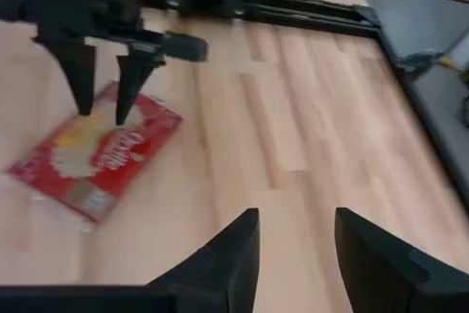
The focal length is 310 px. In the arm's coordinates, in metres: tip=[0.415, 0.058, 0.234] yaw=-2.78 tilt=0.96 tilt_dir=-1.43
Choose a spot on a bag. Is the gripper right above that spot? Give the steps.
Bag: at (96, 155)
Going straight down, the gripper lands at: (208, 312)
Offset right in the picture ≈ -0.141 m
Offset up in the picture ≈ 0.148 m
Picture right, in the arm's axes = (cos(yaw), sin(yaw)) = (cos(-2.78), sin(-2.78)) = (-0.935, -0.354)
Picture up, in the arm's axes = (-sin(yaw), cos(yaw)) = (0.354, -0.935)
Move = offset right · picture right + offset up · picture up = -0.141 · (-0.935, -0.354) + 0.148 · (0.354, -0.935) = (0.184, -0.088) m
Target = tip + move = (0.415, 0.058) + (0.184, -0.088) = (0.599, -0.030) m
Length of the move = √(0.184² + (-0.088)²) = 0.204 m
Lined up (within 0.02 m)? 0.204 ≥ 0.02, so no
